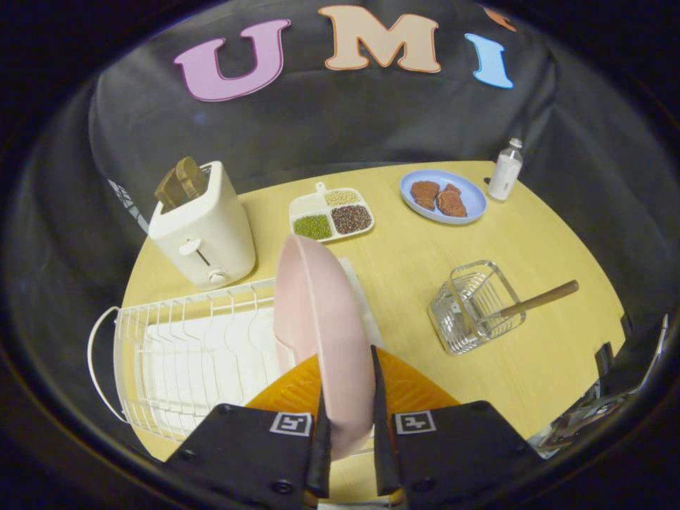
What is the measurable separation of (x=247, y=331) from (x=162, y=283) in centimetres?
24.9

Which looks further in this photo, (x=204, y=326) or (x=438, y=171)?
(x=438, y=171)

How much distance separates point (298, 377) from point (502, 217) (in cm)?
57.1

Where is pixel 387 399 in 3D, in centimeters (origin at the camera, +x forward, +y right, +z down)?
(7.9, 1.9, 7.0)

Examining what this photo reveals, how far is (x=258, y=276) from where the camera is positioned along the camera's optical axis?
373mm

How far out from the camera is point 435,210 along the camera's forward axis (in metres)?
0.460

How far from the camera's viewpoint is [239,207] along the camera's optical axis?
0.406m

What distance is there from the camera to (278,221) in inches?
18.68

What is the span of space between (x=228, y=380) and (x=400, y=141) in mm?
818

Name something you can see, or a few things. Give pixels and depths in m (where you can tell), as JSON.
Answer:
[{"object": "desk", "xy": [533, 369], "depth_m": 0.210}, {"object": "white dish rack", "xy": [179, 354], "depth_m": 0.272}, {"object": "wire basket", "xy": [475, 306]}, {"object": "spoon", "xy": [533, 303], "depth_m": 0.174}, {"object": "pink plate", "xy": [321, 333], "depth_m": 0.087}]

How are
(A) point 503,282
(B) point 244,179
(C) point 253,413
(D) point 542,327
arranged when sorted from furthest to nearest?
1. (B) point 244,179
2. (D) point 542,327
3. (A) point 503,282
4. (C) point 253,413

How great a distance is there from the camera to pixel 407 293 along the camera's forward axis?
1.115 ft

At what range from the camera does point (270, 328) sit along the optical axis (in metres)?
0.305

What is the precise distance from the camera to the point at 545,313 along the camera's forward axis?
0.894 feet

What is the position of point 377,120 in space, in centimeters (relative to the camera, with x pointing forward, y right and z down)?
(58.4, 10.4, -46.8)

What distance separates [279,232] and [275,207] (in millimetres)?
97

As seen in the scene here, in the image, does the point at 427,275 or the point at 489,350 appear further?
the point at 427,275

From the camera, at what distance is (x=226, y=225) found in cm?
28.8
